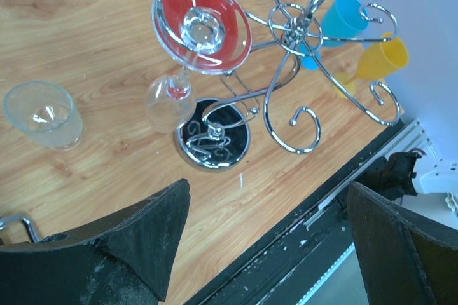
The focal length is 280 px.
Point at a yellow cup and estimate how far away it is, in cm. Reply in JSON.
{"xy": [385, 57], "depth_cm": 56.4}
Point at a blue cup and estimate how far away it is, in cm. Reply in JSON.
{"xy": [344, 23], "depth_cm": 54.2}
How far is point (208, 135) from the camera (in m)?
0.51
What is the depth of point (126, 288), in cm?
8.4
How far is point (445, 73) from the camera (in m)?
0.71
